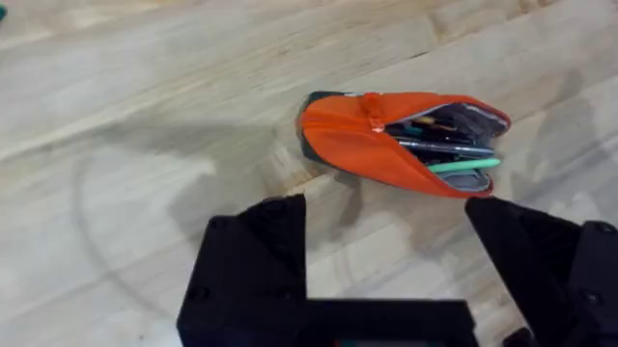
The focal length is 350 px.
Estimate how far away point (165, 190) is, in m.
0.366
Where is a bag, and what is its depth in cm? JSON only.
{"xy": [352, 145], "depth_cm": 34.7}
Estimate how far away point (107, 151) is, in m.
0.350
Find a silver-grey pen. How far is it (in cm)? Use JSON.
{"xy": [446, 148], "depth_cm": 40.0}
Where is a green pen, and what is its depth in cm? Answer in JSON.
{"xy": [465, 167], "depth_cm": 40.9}
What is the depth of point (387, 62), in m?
0.434
